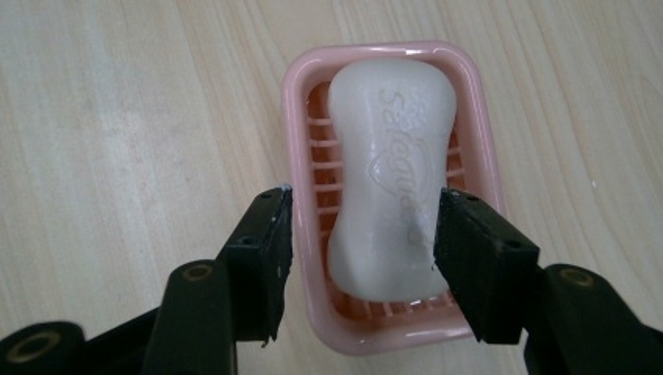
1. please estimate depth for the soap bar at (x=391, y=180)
4.7in
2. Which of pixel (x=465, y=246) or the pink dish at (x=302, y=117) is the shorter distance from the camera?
pixel (x=465, y=246)
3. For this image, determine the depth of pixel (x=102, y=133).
6.2in
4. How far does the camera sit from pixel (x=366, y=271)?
4.7in
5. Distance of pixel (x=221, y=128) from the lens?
6.4in
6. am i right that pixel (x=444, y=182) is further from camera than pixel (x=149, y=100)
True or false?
false
